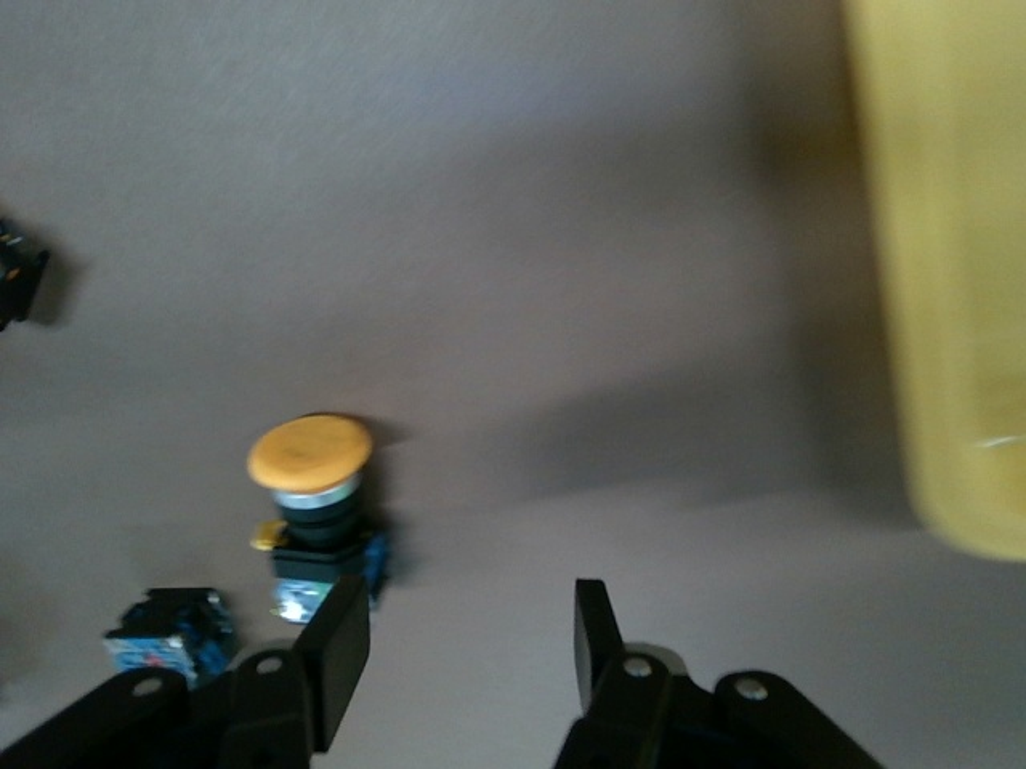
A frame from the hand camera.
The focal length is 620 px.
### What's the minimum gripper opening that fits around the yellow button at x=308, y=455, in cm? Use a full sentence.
To grasp the yellow button at x=308, y=455, the gripper must open about 4cm.

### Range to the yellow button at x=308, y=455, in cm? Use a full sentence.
The distance from the camera to the yellow button at x=308, y=455 is 20cm.

